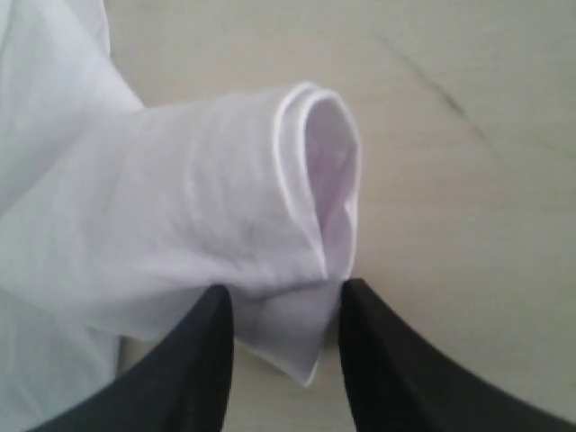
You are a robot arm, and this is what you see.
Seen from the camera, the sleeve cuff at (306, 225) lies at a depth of 0.105 meters.
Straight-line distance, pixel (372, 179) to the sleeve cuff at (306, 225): 0.034 meters.
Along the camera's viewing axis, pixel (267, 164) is 0.101 meters out.
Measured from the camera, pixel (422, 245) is 0.124 meters away.
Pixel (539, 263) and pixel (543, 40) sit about 0.060 meters from each other.
